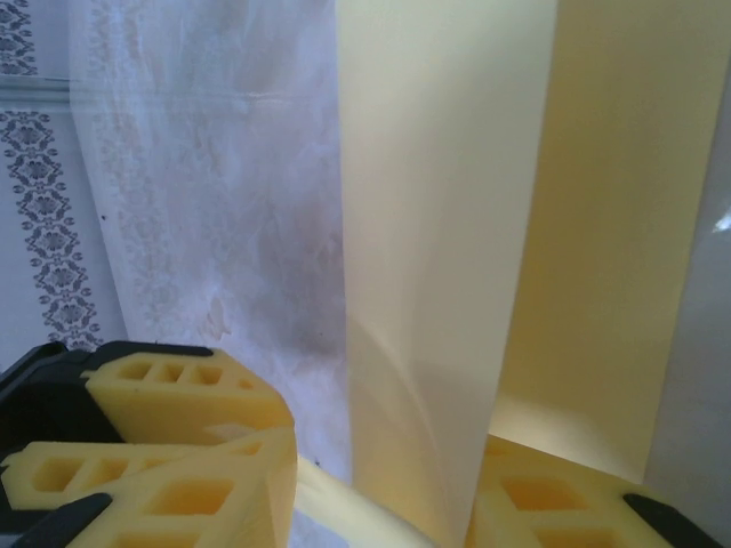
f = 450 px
Input: Depth-wise, which is further back, the surface at (98, 150) or the surface at (258, 252)?
Output: surface at (98, 150)
Input: Depth-wise, which is further back, the surface at (331, 440) or the surface at (642, 428)?
Output: surface at (331, 440)
Input: Depth-wise, which is further back, the surface at (698, 419) or the surface at (57, 380)?
Output: surface at (57, 380)
Input: Compute the depth of the surface at (649, 285) in camera coordinates. (Unit: cm)
Output: 7.7
Input: distance from the surface at (649, 285) to the surface at (57, 380), in cm?
Output: 15.4
